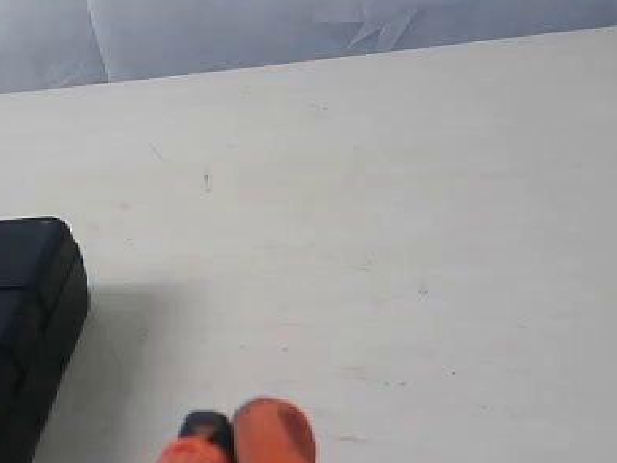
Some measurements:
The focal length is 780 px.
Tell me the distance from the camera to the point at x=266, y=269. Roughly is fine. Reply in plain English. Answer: The camera sees the point at x=266, y=269 at a depth of 17 inches.
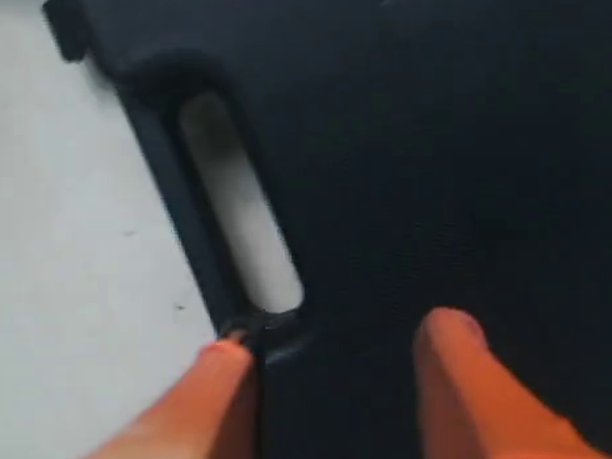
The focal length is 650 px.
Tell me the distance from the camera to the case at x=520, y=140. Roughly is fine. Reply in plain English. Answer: The camera sees the case at x=520, y=140 at a depth of 8 inches.
